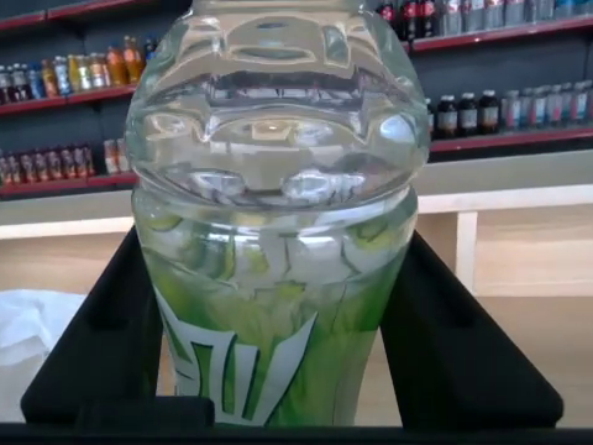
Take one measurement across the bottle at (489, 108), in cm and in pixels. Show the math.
Physical size ≈ 17.9 cm
Edge pixels: (489, 90), (489, 134)
Size in pixels = 134 - 90 = 44 px
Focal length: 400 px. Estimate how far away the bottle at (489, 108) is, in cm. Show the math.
Distance = focal length * physical size / size in pixels = 400 * 17.9 / 44 = 162.7 cm
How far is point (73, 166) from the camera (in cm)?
197.0
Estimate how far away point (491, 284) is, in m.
0.514
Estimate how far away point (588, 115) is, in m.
1.576
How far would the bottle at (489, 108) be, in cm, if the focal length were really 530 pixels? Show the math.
Distance = focal length * physical size / size in pixels = 530 * 17.9 / 44 = 215.6 cm
